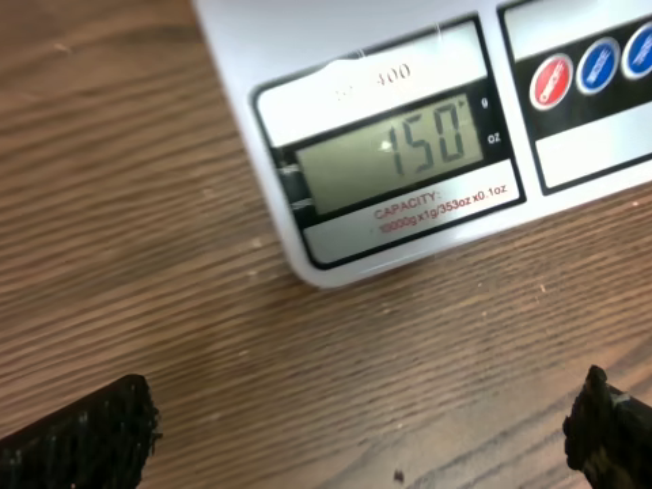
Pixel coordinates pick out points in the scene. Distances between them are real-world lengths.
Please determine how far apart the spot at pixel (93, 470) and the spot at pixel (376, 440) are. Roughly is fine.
distance from the spot at pixel (93, 470) to the spot at pixel (376, 440) is roughly 10 cm
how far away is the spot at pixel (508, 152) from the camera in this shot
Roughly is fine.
The range from the camera to the spot at pixel (508, 152) is 13 cm.
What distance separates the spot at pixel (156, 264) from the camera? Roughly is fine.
The camera sees the spot at pixel (156, 264) at a depth of 15 cm.
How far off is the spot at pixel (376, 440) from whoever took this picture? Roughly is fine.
From the lens, the spot at pixel (376, 440) is about 15 cm away.
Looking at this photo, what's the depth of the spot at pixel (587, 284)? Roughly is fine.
The picture puts the spot at pixel (587, 284) at a depth of 14 cm.
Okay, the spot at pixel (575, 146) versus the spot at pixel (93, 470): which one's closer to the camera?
Checking the spot at pixel (575, 146) against the spot at pixel (93, 470), the one with less depth is the spot at pixel (93, 470).
